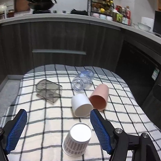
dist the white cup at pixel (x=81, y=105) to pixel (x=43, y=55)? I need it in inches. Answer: 36.1 inches
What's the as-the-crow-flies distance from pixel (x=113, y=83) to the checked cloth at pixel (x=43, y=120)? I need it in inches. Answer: 17.2 inches or so.
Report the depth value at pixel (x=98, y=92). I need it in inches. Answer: 15.0 inches.
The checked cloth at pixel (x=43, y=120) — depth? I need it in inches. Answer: Somewhere near 12.3 inches.
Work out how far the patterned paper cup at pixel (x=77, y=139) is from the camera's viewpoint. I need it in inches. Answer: I'd say 7.6 inches.
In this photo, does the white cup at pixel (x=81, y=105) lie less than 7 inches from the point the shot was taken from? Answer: nope
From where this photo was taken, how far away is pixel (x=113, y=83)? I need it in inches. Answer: Estimated at 23.0 inches.
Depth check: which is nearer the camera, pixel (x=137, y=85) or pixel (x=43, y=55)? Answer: Pixel (x=137, y=85) is closer.
